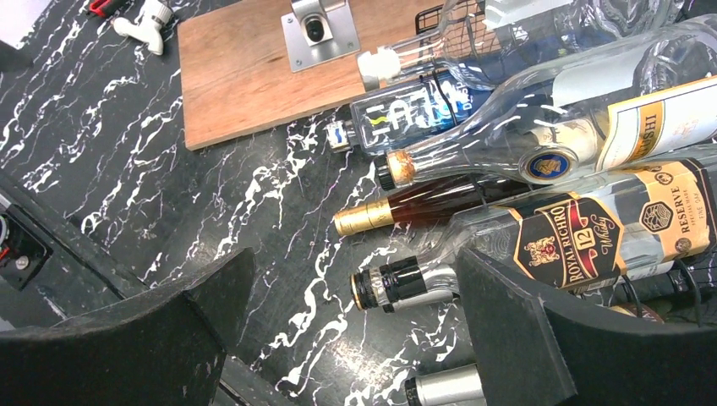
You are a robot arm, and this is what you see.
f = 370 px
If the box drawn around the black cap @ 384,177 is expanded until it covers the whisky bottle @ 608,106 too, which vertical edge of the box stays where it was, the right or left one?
Left
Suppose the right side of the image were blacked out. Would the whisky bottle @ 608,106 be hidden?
Yes
